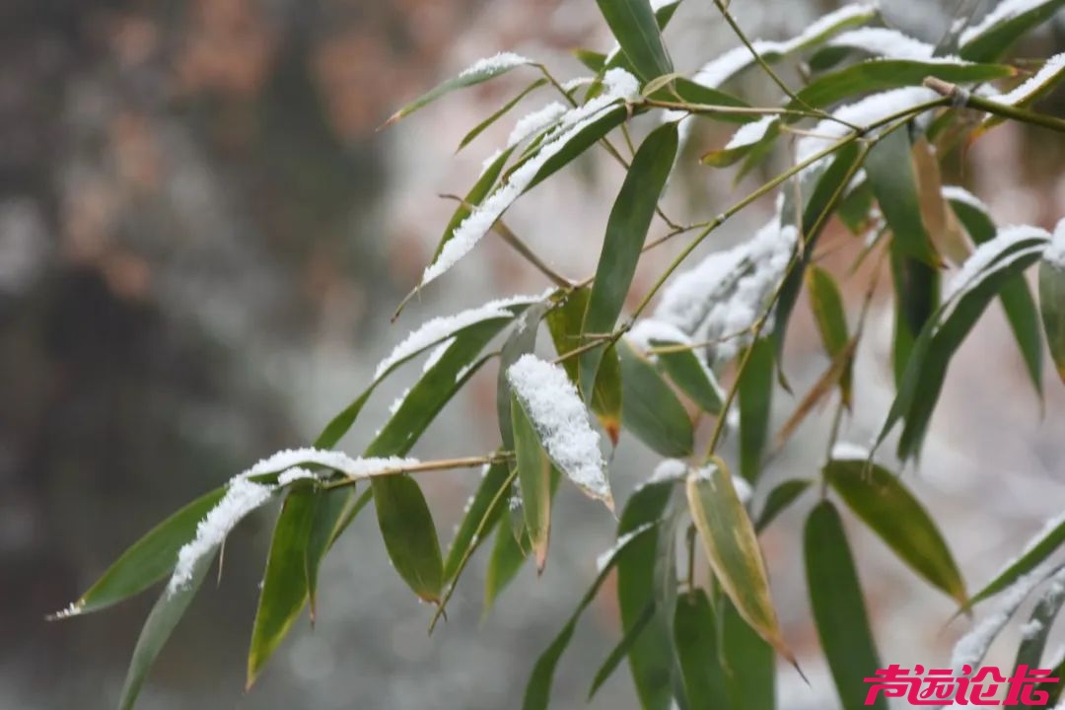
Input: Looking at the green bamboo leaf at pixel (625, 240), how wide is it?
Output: 0.013 meters
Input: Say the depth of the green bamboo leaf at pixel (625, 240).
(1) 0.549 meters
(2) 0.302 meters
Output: (1)
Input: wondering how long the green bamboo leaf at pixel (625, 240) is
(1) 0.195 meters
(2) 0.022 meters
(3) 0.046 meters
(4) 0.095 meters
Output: (4)
